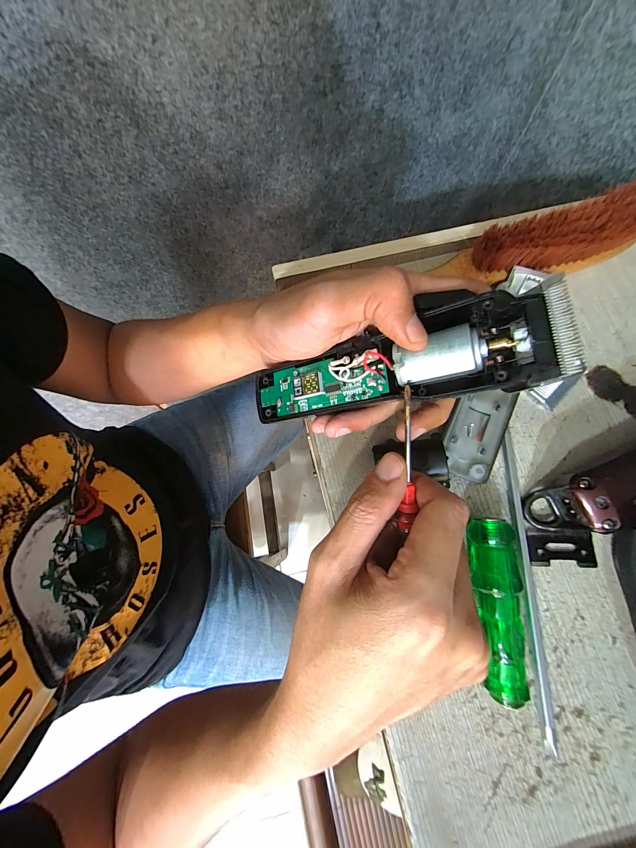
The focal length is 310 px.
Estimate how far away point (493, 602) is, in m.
0.165
